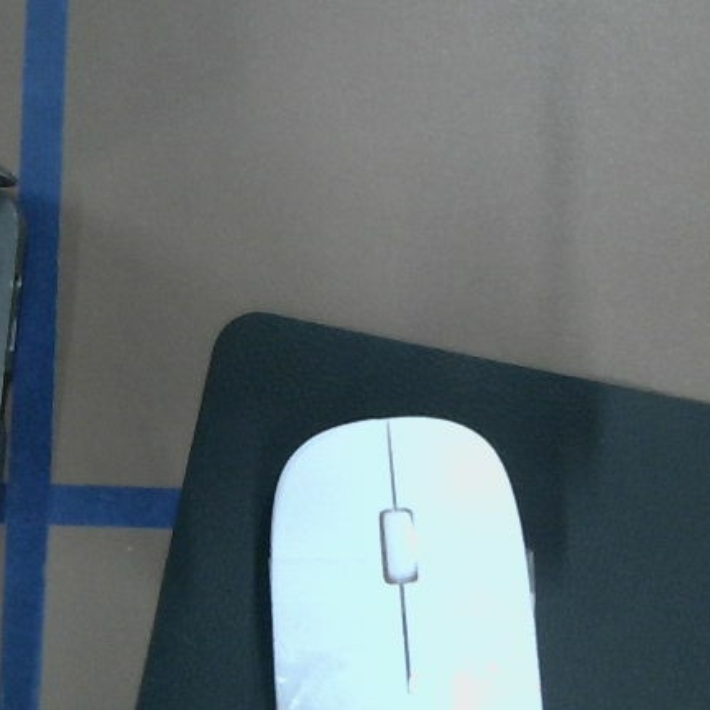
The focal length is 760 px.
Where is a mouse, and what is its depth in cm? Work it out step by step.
Position in the image: (401, 587)
Edge pixels: (270, 563), (528, 563)
Apparent size = 528 - 270 = 258 px
True size ~ 5.7 cm
Depth = focal length * true size / apparent size = 760 * 5.7 / 258 = 16.8 cm
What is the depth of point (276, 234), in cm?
18.4
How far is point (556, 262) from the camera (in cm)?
18.9
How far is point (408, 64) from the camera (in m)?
0.18
